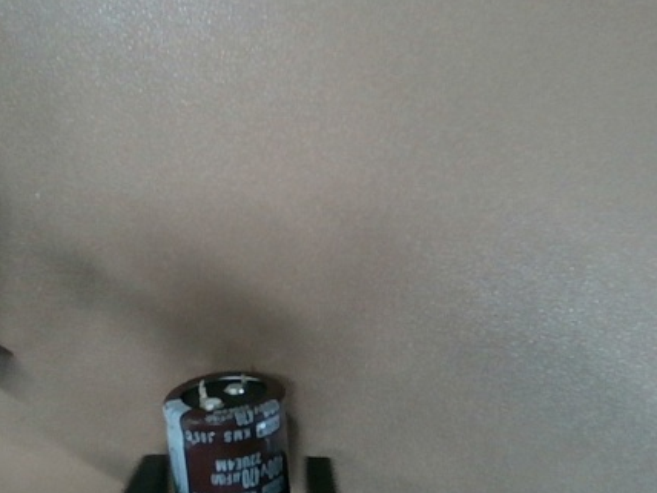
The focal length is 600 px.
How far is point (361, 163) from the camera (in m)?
0.147
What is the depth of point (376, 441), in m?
0.165
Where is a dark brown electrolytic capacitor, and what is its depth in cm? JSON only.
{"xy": [232, 481], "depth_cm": 13.3}
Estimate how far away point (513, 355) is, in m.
0.159
